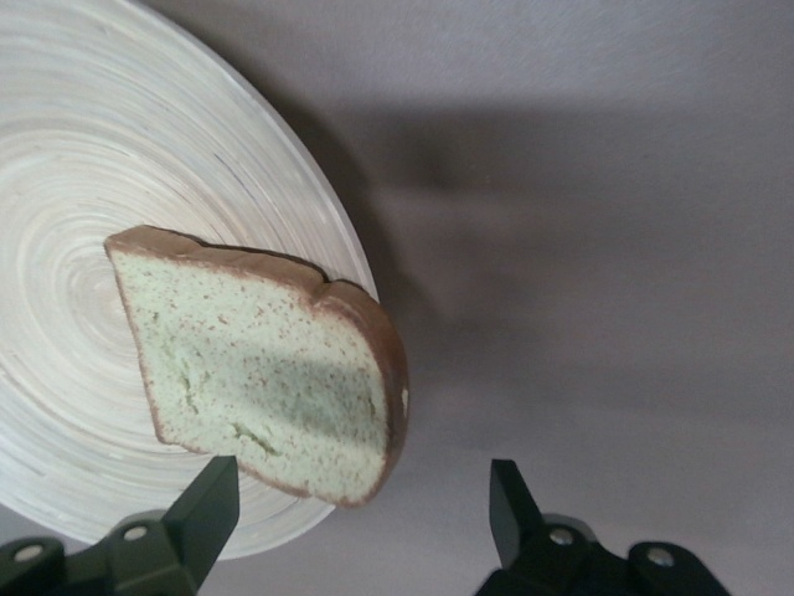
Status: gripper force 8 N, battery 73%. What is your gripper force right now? My gripper force is 8 N.
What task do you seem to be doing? Picking up or placing a bread slice
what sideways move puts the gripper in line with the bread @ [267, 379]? left: 0.046 m
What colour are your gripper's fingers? They are black.
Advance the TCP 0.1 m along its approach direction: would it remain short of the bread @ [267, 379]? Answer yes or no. no
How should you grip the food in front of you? Close the jaws gently on its edges so that it isn't squashed or torn.
